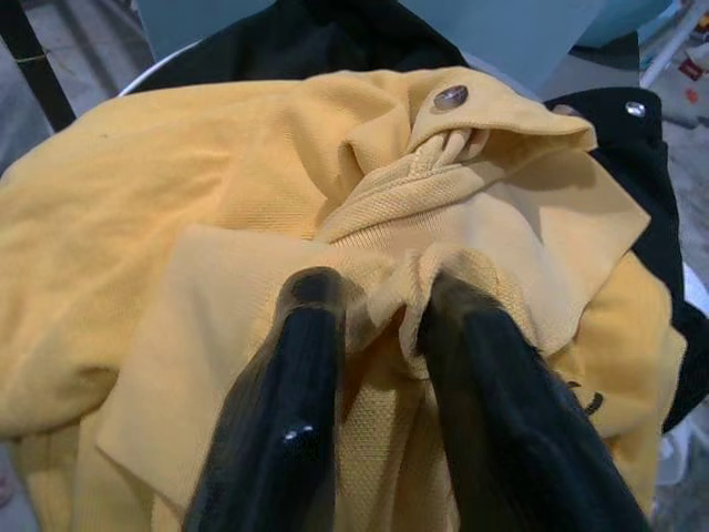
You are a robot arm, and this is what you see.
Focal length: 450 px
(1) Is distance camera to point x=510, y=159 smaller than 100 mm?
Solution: No.
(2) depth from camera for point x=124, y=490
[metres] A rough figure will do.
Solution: 0.13 m.
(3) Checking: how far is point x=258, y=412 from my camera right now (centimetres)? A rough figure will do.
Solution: 6 cm.
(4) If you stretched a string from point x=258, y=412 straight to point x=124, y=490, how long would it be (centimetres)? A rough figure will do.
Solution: 10 cm.
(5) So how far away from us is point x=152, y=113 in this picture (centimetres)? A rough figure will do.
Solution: 19 cm.
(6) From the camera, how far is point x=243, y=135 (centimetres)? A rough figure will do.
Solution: 19 cm.
